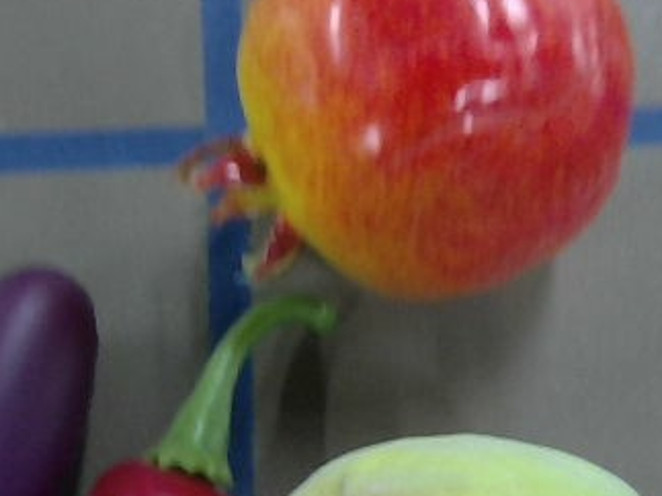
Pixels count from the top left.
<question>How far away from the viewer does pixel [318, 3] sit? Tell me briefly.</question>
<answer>Estimated at 16.8 centimetres.</answer>
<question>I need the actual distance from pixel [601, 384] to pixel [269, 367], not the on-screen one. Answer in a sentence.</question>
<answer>They're about 7.8 centimetres apart.</answer>
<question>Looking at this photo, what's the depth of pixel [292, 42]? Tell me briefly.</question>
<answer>Approximately 17.0 centimetres.</answer>
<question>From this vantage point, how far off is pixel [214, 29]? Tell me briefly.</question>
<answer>Roughly 24.4 centimetres from the viewpoint.</answer>
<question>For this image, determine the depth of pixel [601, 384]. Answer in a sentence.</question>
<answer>I'd estimate 21.8 centimetres.</answer>
